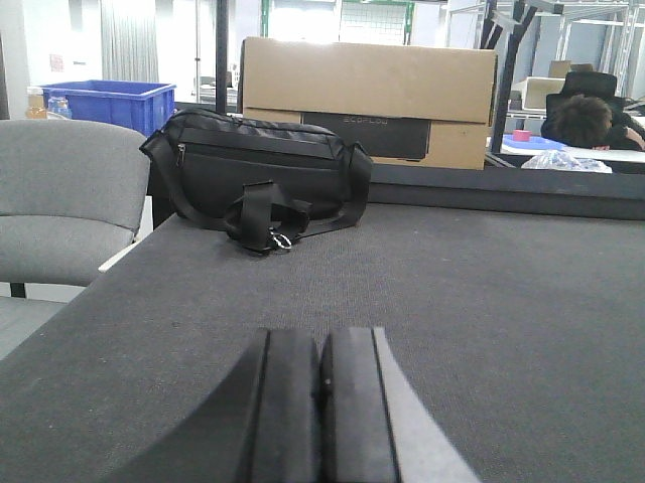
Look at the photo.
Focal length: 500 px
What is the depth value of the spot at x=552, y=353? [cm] 43.7 cm
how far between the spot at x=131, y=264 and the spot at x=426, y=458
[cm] 58.0 cm
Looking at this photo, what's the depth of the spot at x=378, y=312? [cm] 49.6 cm
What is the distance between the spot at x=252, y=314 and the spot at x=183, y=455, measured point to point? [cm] 42.2 cm
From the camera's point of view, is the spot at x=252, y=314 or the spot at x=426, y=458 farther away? the spot at x=252, y=314
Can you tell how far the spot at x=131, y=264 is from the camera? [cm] 60.3 cm
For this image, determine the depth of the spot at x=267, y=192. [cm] 66.2 cm
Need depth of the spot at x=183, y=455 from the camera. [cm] 6.9 cm
